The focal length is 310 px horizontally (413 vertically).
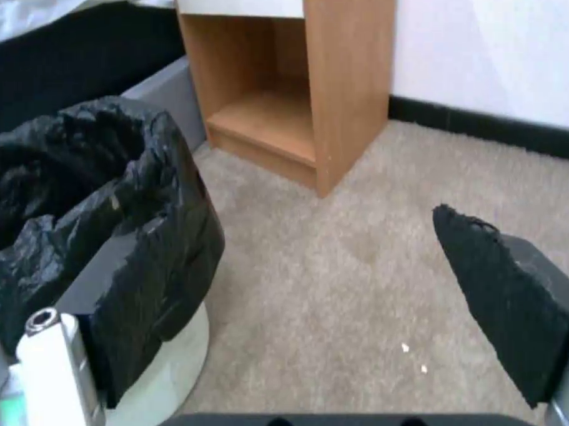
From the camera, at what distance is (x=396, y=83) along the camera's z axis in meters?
0.797

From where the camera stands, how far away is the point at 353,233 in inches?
23.03

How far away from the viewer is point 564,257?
479 millimetres

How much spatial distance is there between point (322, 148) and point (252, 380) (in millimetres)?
360

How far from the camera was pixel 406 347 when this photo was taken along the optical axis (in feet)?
1.395

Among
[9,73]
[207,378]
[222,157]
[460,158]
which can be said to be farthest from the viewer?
[222,157]

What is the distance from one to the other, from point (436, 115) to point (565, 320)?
2.582 feet

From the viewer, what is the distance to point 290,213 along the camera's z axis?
2.143 feet

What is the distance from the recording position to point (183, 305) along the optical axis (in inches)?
13.60

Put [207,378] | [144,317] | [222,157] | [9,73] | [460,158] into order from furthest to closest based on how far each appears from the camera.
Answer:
[222,157]
[460,158]
[9,73]
[207,378]
[144,317]

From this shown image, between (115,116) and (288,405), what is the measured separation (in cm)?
35.9

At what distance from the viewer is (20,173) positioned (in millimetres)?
379

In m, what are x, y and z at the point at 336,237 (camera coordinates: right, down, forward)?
(0.099, 0.036, 0.584)

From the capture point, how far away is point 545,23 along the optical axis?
0.563m

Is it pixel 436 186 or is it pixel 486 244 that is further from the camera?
pixel 436 186

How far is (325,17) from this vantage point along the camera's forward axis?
538mm

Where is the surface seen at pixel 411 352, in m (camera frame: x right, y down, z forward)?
(0.177, 0.146, 0.419)

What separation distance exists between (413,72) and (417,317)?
0.502 m

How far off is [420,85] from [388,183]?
9.50 inches

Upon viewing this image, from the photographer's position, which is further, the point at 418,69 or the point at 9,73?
the point at 418,69

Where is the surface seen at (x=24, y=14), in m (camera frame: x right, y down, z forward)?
(-0.462, -0.266, 0.541)

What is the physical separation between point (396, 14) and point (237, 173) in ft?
1.569
